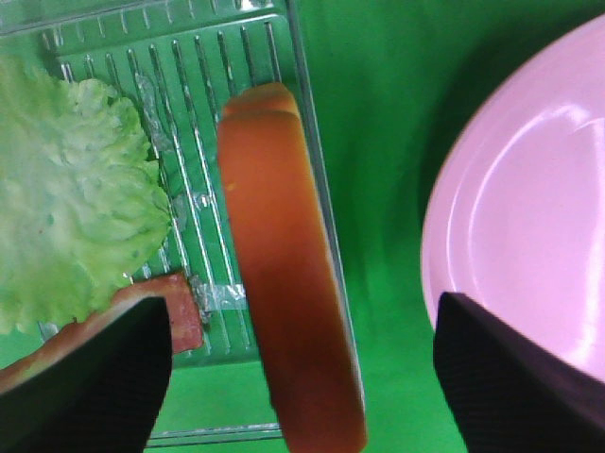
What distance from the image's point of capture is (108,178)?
0.23 m

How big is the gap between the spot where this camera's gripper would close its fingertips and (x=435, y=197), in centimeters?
10.2

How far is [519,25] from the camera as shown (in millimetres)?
201

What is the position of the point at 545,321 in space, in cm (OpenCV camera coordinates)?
(12.0, 5.6, 22.9)

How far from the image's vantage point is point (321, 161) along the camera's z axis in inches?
8.80

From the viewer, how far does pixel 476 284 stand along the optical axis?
0.734 feet

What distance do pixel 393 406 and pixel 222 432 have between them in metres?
0.10

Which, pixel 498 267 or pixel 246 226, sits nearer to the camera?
pixel 246 226

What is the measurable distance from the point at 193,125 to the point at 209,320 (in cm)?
10.3

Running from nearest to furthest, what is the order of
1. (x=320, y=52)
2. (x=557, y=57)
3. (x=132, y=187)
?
(x=557, y=57) < (x=320, y=52) < (x=132, y=187)

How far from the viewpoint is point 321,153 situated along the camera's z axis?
22.3 centimetres

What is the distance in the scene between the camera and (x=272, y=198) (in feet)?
0.33

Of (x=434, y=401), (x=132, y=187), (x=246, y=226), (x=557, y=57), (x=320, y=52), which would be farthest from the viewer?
(x=434, y=401)

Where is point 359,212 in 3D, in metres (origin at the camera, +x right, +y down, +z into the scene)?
(0.029, 0.003, 0.229)

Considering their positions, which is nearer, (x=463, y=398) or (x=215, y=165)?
(x=463, y=398)

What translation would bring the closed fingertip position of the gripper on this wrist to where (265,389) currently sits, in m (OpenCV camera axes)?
(-0.020, 0.070, 0.140)

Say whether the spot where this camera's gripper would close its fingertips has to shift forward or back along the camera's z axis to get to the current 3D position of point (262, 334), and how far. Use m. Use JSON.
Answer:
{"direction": "back", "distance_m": 0.018}

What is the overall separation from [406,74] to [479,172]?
0.180 ft

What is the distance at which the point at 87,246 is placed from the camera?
0.723 feet

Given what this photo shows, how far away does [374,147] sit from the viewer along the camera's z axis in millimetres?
220

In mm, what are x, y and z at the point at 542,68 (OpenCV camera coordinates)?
(95, -54, 185)

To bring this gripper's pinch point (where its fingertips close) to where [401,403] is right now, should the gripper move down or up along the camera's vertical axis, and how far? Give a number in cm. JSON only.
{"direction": "down", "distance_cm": 7.6}

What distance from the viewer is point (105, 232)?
0.23 metres

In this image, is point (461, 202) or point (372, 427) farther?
point (372, 427)

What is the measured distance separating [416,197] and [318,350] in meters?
0.14

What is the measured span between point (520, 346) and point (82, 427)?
79 mm
